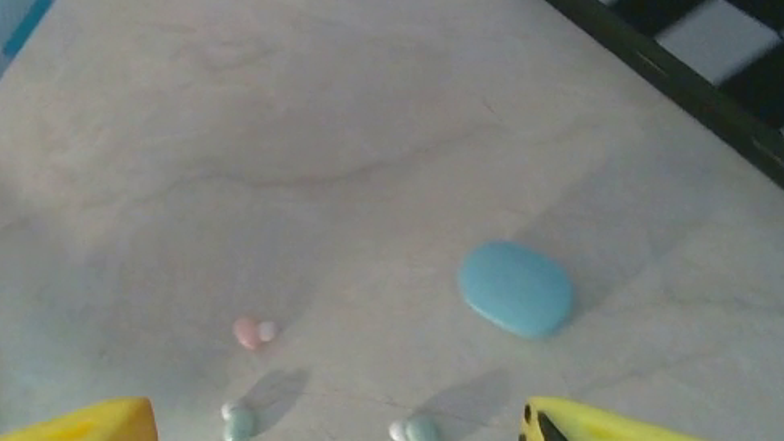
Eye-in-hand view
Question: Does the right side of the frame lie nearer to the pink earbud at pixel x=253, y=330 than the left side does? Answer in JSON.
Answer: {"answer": "no"}

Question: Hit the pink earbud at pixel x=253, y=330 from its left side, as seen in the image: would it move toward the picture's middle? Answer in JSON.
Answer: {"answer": "yes"}

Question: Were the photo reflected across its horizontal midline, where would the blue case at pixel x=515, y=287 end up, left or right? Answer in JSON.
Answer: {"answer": "right"}

